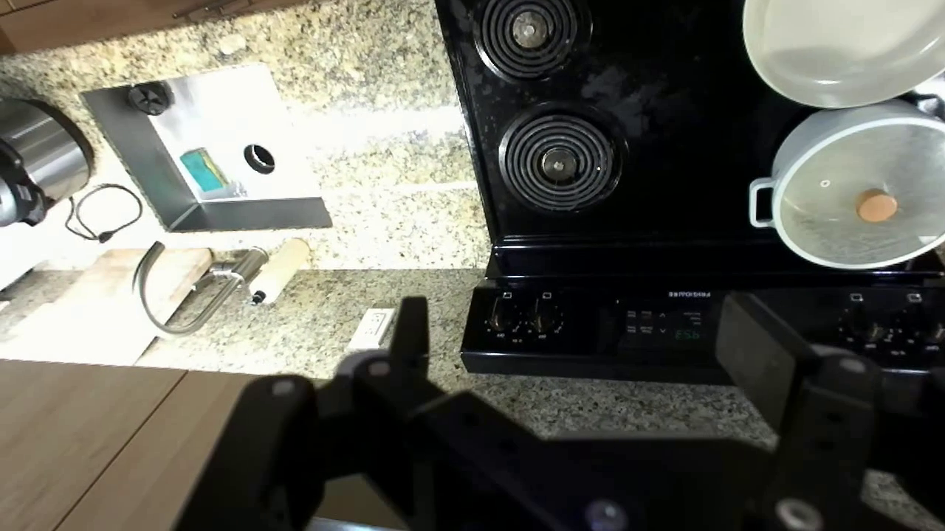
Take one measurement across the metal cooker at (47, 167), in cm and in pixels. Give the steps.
Physical size ≈ 25.4 cm
Edge pixels: (47, 103), (47, 212)
Size in the image = 212 - 103 = 109 px
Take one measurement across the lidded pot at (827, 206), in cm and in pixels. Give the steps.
Physical size ≈ 23.9 cm
Edge pixels: (846, 109), (846, 269)
Size in the image = 269 - 109 = 160 px
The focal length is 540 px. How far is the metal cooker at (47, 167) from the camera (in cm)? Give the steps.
Depth = focal length · physical size / size in the image = 540 · 25.4 / 109 = 125.8 cm
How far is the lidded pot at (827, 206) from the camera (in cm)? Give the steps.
Depth = focal length · physical size / size in the image = 540 · 23.9 / 160 = 80.7 cm
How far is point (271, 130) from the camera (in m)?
1.331
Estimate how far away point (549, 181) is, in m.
0.994
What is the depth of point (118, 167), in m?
1.319
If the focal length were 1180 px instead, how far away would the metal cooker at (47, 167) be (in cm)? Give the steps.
Depth = focal length · physical size / size in the image = 1180 · 25.4 / 109 = 275.0 cm
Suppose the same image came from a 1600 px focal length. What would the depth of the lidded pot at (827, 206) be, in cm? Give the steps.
Depth = focal length · physical size / size in the image = 1600 · 23.9 / 160 = 239.0 cm
